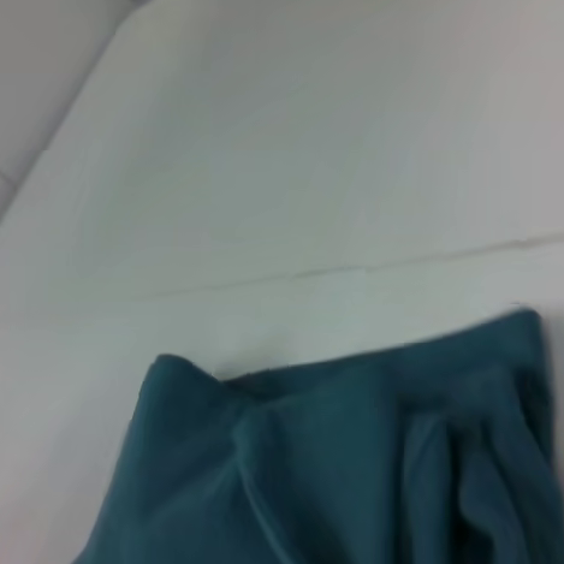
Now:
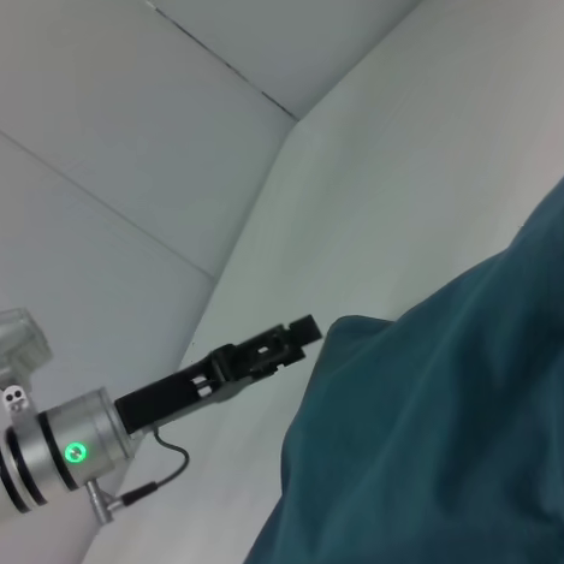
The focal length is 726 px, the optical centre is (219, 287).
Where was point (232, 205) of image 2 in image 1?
[46, 94]
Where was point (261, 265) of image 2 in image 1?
[73, 193]
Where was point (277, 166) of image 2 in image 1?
[106, 56]
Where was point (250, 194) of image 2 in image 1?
[70, 84]
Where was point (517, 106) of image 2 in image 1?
[414, 128]
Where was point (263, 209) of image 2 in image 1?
[84, 112]
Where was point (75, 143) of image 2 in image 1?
out of view
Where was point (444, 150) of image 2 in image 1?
[316, 145]
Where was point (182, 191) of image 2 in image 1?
out of view
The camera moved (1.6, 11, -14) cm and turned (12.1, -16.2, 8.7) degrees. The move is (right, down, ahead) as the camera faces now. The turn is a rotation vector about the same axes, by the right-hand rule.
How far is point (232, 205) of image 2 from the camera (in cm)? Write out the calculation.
Match in image 1: (46, 94)
Lens distortion: small
Without the rotation = (46, 94) rotated by (-12.1, 16.2, -8.7) degrees = (242, 267)
Disparity in y = 267 - 205 = 62 px
Pixels from centre = 267 - 287 = -20 px
Depth = (focal length · move down - pixels from centre · move ahead) / disparity = (726 · 11 - (-20) · (-14)) / 62 = (7986 - 280) / 62 = 7706 / 62 = 124.3 cm
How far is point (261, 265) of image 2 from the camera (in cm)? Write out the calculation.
Match in image 1: (73, 193)
Lens distortion: small
Without the rotation = (73, 193) rotated by (-12.1, 16.2, -8.7) degrees = (280, 355)
Disparity in y = 355 - 265 = 90 px
Pixels from centre = 355 - 287 = 68 px
Depth = (focal length · move down - pixels from centre · move ahead) / disparity = (726 · 11 - 68 · (-14)) / 90 = (7986 - (-952)) / 90 = 8938 / 90 = 99.3 cm
